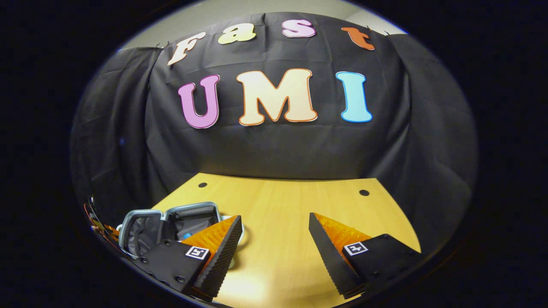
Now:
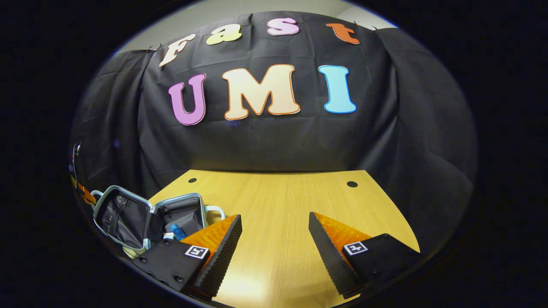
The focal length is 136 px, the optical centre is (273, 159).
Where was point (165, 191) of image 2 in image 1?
[175, 195]
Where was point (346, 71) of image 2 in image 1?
[363, 78]
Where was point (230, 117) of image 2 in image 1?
[245, 122]
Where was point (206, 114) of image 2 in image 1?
[219, 118]
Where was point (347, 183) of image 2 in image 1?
[360, 191]
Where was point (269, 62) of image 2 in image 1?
[285, 66]
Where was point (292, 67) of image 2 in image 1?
[309, 72]
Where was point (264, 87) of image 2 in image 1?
[281, 92]
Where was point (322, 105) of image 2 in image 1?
[339, 113]
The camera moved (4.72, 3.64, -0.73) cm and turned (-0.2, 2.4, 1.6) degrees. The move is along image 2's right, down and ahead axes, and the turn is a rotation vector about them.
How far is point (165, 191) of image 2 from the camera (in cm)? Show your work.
Match in image 1: (175, 195)
Lens distortion: too large to triangulate
Depth by eye: about 58.7 cm
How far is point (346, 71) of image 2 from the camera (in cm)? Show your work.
Match in image 1: (363, 78)
Lens distortion: too large to triangulate
Depth by eye: about 49.6 cm
